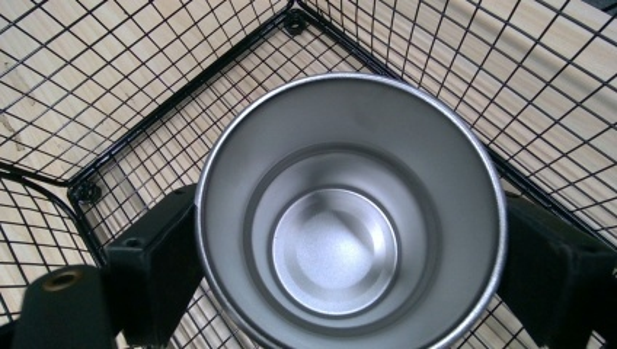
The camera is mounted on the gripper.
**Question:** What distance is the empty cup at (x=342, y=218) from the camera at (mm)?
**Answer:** 115

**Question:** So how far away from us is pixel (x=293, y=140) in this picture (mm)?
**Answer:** 96

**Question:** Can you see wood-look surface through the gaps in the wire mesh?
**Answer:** Yes, you can.

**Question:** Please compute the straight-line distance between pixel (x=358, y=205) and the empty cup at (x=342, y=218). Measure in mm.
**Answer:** 8

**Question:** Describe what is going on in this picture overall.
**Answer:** A round, silver-grey metal cup, seen from above with nothing in it, sits between the black fingers of a gripper. Below and around it is a black wire-mesh basket, with a pale wood-grained surface showing through the mesh.

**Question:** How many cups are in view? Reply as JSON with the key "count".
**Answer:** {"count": 1}

